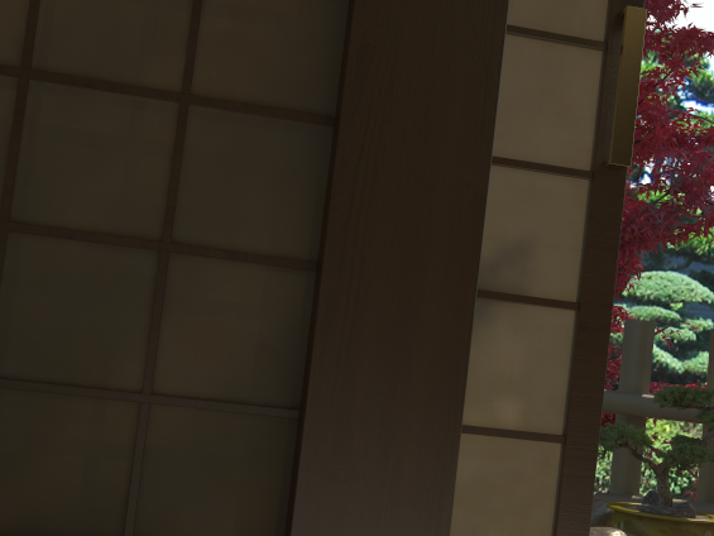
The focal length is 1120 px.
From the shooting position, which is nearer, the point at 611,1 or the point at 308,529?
the point at 308,529

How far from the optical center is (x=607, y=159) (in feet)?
6.89

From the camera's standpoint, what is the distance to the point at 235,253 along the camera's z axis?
1.89 metres

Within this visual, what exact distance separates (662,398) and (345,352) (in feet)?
8.83

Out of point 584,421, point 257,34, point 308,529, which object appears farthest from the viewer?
point 584,421

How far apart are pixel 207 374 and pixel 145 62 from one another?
0.53m

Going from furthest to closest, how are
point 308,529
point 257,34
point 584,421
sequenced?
point 584,421 → point 257,34 → point 308,529

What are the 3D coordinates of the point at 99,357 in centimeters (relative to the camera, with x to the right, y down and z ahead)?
(-42, 15, 185)

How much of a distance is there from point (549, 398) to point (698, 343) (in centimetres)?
686

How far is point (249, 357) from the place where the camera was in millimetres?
1883

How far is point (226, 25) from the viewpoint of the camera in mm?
1918

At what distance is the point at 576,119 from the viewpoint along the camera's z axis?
211 cm

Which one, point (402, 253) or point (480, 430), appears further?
point (480, 430)

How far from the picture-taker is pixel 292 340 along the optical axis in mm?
1894

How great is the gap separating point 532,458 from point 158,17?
1.02m

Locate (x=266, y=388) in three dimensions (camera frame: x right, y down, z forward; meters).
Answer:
(-0.15, 0.20, 1.88)

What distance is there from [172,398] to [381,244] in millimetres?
425

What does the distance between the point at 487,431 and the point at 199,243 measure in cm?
62

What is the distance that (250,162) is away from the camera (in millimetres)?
1908

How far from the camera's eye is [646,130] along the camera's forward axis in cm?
595

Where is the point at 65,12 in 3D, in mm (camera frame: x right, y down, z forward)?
(-475, -417, 1883)

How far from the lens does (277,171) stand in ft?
6.27

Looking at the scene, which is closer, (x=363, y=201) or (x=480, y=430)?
(x=363, y=201)
